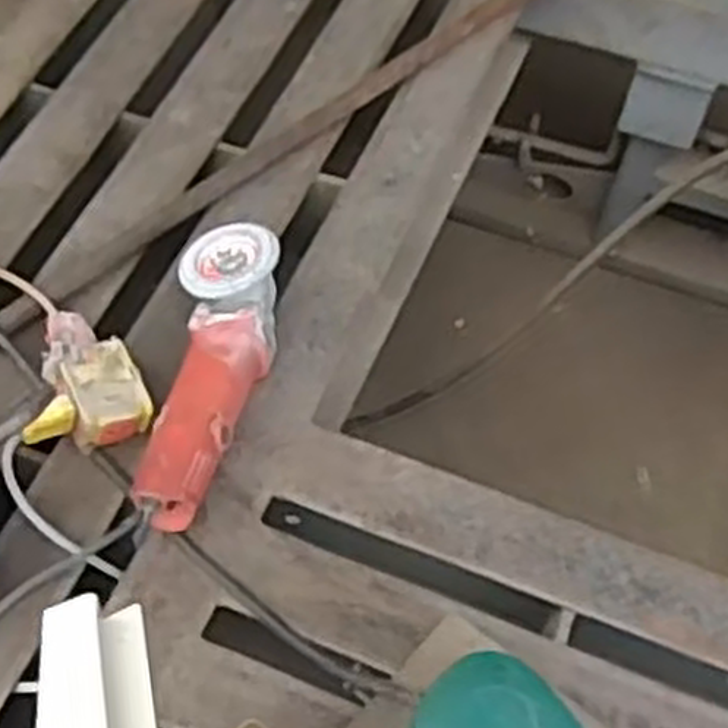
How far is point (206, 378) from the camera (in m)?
0.972
